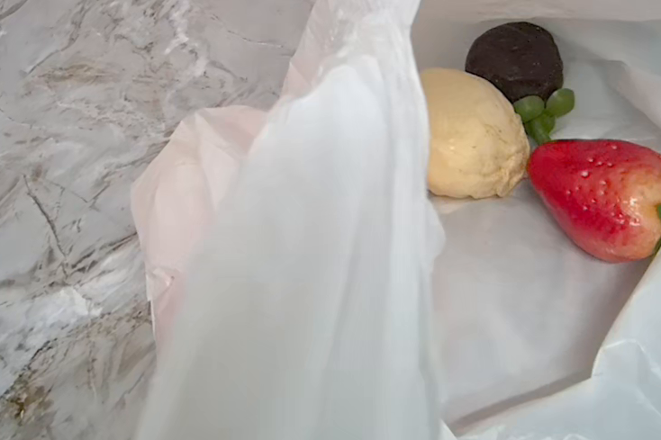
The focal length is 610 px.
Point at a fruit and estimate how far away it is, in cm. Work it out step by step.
Pixel: (613, 194)
Opposite edges: (570, 239), (633, 143)
Apparent span = √((633 - 570)² + (239 - 143)²) = 115 px
Real span ≈ 5.6 cm
Distance = focal length · real span / apparent span = 610 · 5.6 / 115 = 29.7 cm
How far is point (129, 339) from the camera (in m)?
0.349
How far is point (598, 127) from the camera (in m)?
0.380
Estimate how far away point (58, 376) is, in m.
0.341
